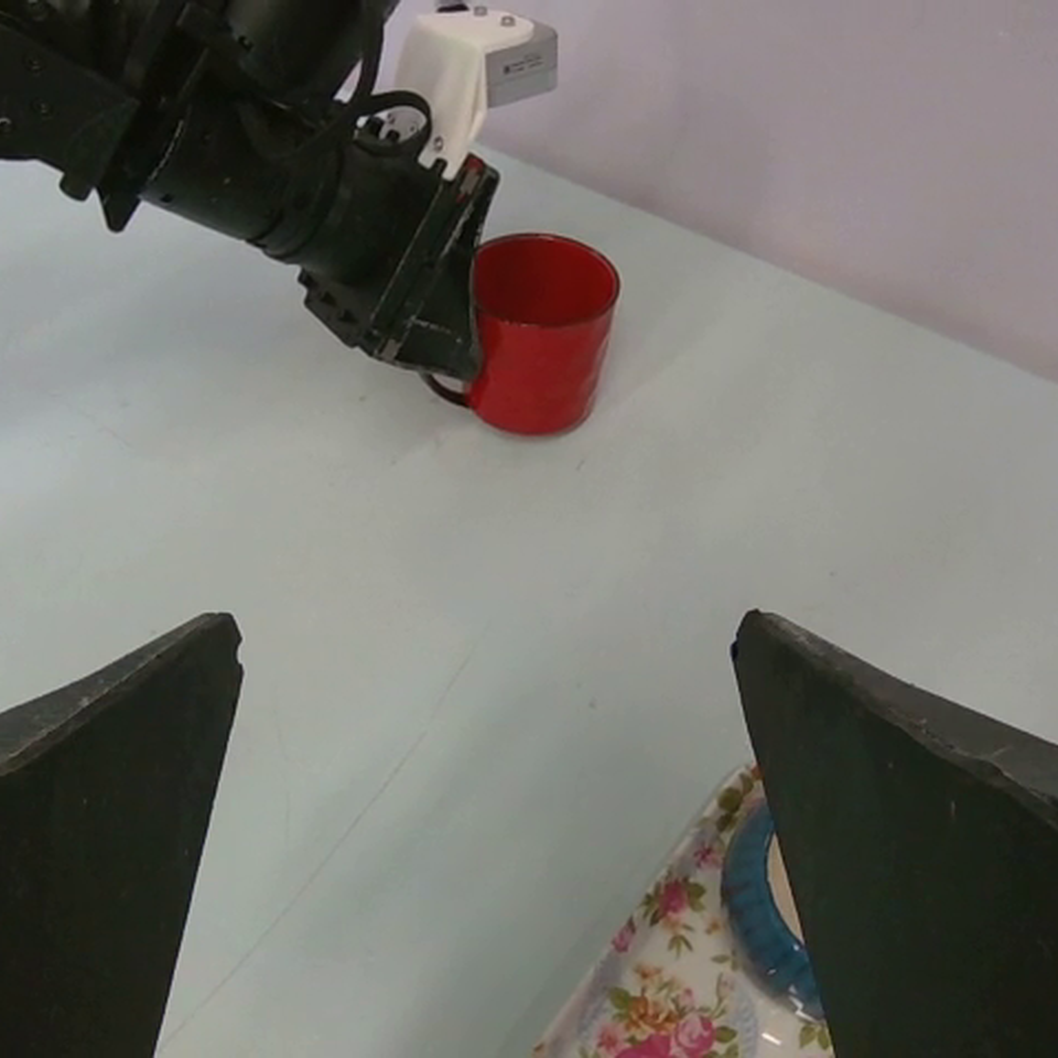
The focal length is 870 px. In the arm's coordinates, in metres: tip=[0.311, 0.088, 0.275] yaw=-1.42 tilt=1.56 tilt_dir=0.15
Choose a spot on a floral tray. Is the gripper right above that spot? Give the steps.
Floral tray: at (671, 992)
Where the gripper would land: (509, 970)
Gap right in the image ≈ 0.065 m
Gap up in the image ≈ -0.009 m
Image right, in the arm's axes = (cos(yaw), sin(yaw)) = (cos(-1.42), sin(-1.42)) = (0.150, -0.989)
Image up, in the arm's axes = (-sin(yaw), cos(yaw)) = (0.989, 0.150)
Move = gap right × image right + gap up × image up = 0.065 × (0.150, -0.989) + (-0.009) × (0.989, 0.150) = (0.001, -0.066) m
Goal = tip + move = (0.311, 0.088) + (0.001, -0.066) = (0.312, 0.022) m
Distance to move = √(0.001² + (-0.066)²) = 0.066 m
Lined up (within 0.02 m)? 0.066 ≥ 0.02, so no
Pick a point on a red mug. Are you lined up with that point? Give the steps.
Red mug: at (543, 287)
Where the gripper would land: (509, 970)
Gap right in the image ≈ 0.025 m
Gap up in the image ≈ 0.358 m
Image right, in the arm's axes = (cos(yaw), sin(yaw)) = (cos(-1.42), sin(-1.42)) = (0.150, -0.989)
Image up, in the arm's axes = (-sin(yaw), cos(yaw)) = (0.989, 0.150)
Move = gap right × image right + gap up × image up = 0.025 × (0.150, -0.989) + 0.358 × (0.989, 0.150) = (0.358, 0.029) m
Goal = tip + move = (0.311, 0.088) + (0.358, 0.029) = (0.669, 0.117) m
Distance to move = √(0.358² + 0.029²) = 0.359 m
Lined up (within 0.02 m)? 0.359 ≥ 0.02, so no
